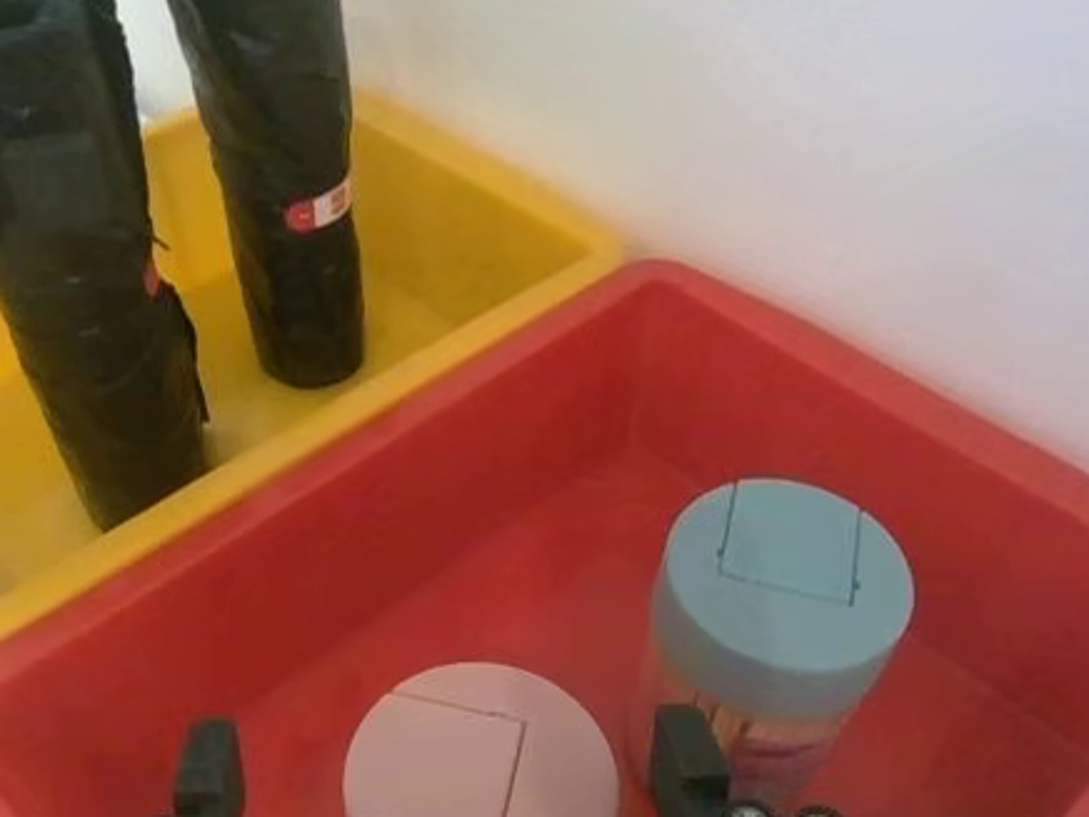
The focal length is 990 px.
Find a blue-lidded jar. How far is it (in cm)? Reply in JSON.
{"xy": [780, 583], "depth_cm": 19.5}
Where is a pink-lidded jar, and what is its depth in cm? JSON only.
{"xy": [480, 780], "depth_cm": 17.1}
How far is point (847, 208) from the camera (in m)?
0.26
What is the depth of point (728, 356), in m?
0.28
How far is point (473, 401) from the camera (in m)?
0.26
